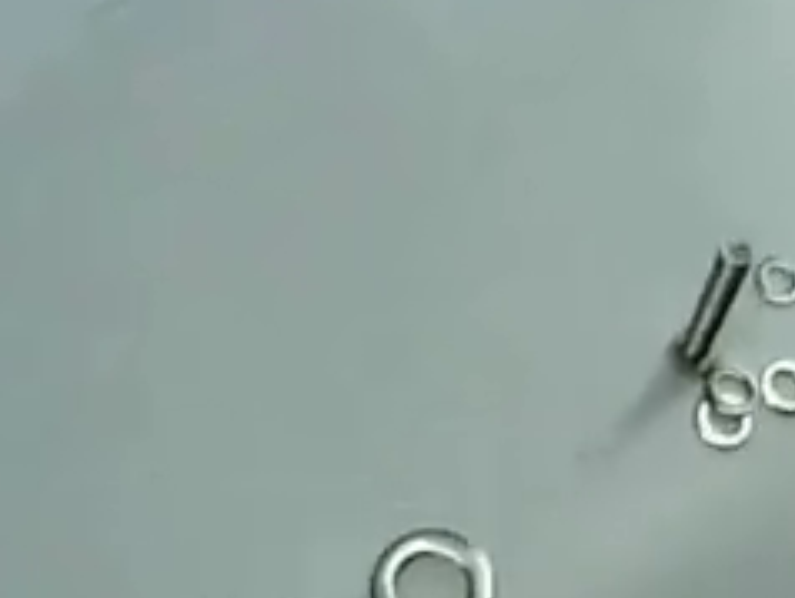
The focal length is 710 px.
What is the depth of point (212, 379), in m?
0.237
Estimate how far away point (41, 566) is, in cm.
21.4
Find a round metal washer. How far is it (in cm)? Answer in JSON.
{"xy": [432, 542], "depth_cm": 21.0}
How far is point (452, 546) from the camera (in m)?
0.209
